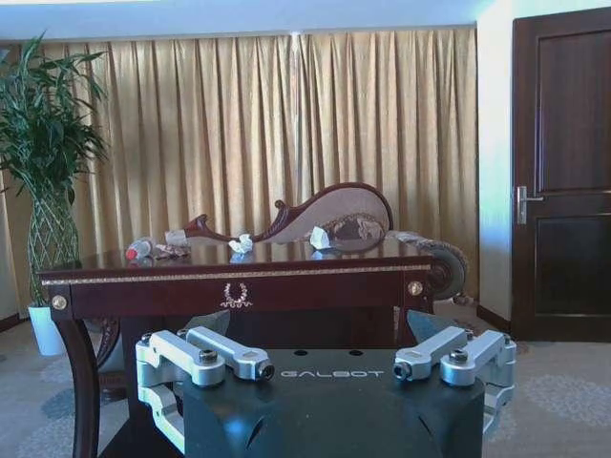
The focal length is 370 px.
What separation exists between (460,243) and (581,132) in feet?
4.288

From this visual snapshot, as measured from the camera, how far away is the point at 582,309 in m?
2.309

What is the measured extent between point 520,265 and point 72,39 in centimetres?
373.4

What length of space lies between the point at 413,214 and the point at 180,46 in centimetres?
245.2

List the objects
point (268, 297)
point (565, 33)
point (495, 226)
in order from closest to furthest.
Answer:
point (268, 297), point (565, 33), point (495, 226)

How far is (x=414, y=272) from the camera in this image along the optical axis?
3.654ft

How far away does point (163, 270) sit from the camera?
3.635 feet

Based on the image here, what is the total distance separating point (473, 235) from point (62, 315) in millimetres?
3141

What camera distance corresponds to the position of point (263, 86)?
314.3cm

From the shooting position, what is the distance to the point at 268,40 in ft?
10.205

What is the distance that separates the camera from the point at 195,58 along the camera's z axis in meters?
3.121

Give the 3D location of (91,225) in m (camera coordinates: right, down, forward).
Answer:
(-1.826, -0.048, 3.216)

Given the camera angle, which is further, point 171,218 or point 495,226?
point 171,218

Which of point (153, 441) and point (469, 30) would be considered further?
point (469, 30)

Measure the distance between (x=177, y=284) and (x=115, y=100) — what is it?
8.737 feet

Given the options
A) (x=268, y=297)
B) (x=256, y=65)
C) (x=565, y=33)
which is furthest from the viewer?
(x=256, y=65)

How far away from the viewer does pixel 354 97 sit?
10.538 ft

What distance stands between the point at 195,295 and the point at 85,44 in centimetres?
301.6

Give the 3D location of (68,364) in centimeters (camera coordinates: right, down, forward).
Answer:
(-148.0, 84.3, 234.2)

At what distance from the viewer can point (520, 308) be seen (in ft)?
7.855

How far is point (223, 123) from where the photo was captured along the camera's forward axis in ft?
10.425

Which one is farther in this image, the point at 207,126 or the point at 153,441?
the point at 207,126

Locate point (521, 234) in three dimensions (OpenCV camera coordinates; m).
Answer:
(1.395, 0.019, 2.351)
